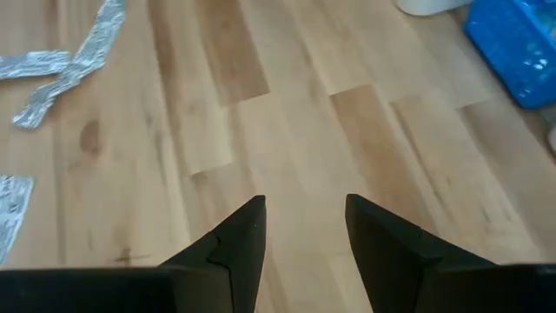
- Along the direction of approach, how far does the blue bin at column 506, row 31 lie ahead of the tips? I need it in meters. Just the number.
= 0.124
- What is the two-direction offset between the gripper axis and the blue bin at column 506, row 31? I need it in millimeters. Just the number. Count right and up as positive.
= [+150, +69]
